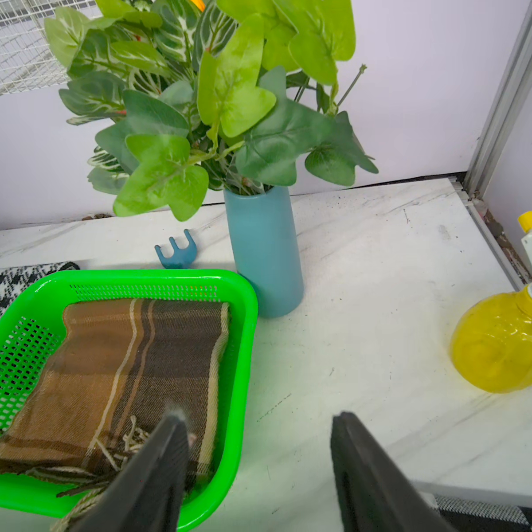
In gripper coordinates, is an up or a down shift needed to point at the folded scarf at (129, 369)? In gripper coordinates, pointing straight at the folded scarf at (129, 369) requires the gripper to move down.
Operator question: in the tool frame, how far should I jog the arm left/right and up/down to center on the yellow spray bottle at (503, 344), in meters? It's 0.257 m to the right and 0.124 m down in the gripper's frame.
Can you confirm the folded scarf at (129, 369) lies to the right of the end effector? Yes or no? No
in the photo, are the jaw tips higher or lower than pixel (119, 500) In the photo, the jaw tips appear higher than pixel (119, 500).
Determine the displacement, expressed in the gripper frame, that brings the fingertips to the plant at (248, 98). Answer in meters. The TCP reaches the plant at (248, 98) after a tool-frame translation of 0.007 m to the left, 0.090 m up and 0.147 m forward.
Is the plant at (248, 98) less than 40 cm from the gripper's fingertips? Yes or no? Yes
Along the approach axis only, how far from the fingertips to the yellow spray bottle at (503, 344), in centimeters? 18.2 cm in the pointing direction.
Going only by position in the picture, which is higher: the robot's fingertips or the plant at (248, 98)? The plant at (248, 98) is higher in the picture.
